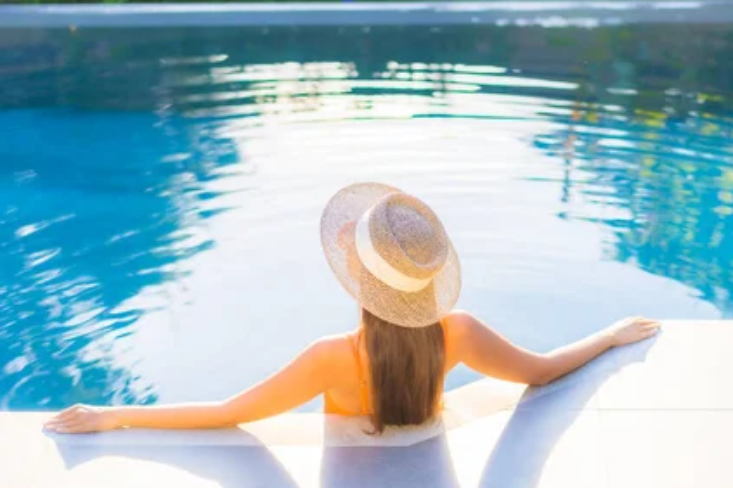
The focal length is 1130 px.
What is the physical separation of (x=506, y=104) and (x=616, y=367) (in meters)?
3.55

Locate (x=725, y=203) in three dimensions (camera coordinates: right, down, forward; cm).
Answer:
(166, -19, 518)

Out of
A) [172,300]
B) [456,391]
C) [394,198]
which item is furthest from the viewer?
[172,300]

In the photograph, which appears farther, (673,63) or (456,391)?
(673,63)

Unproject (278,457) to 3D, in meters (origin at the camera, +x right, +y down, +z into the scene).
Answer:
(-0.22, 0.54, 2.84)

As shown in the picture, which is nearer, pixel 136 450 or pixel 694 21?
pixel 136 450

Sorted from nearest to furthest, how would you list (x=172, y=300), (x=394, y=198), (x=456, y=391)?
(x=394, y=198) < (x=456, y=391) < (x=172, y=300)

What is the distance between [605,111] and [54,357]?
3728 millimetres

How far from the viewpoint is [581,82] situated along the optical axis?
7053 mm

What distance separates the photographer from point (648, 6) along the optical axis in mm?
8008

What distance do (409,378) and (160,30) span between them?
18.9 feet

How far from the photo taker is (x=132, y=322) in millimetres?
4226

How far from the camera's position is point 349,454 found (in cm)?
284

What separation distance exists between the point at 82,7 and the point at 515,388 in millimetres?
5953

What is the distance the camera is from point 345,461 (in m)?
2.81

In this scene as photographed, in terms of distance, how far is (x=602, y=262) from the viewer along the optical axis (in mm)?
4638

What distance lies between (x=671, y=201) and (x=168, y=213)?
2318 millimetres

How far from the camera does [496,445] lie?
2888mm

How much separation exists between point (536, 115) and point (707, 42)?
1987 millimetres

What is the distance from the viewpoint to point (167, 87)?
23.6 ft

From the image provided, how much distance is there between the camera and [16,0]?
925 centimetres

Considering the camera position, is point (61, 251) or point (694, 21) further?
point (694, 21)

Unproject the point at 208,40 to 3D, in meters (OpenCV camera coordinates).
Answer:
(-1.11, -1.44, 8.04)
